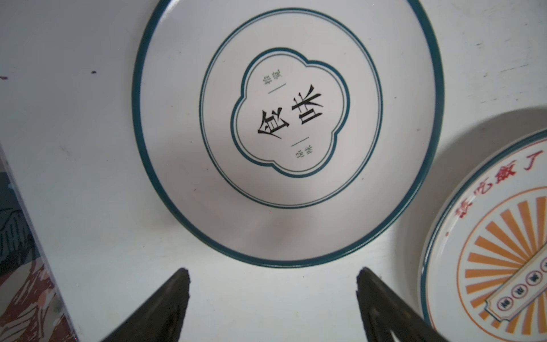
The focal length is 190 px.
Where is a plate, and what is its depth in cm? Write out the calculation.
Pixel: (287, 97)
Opposite edges: (135, 133), (439, 133)
Span in pixels = 439 - 135 = 304 px
Actual span ≈ 18.1 cm
Distance = focal length · actual span / span in pixels = 190 · 18.1 / 304 = 11.3 cm
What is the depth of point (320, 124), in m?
0.127
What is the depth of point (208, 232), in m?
0.128
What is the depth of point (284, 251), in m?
0.132
